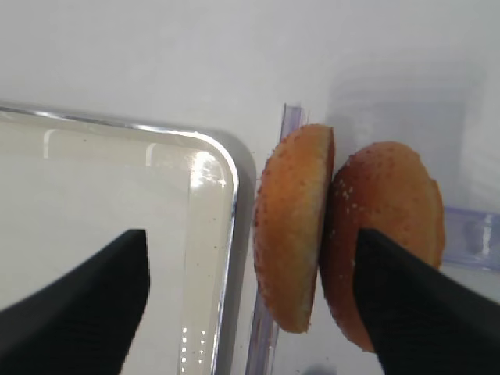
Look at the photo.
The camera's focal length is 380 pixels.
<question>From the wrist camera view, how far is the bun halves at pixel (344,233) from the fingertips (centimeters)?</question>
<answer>About 5.2 cm straight-line.</answer>
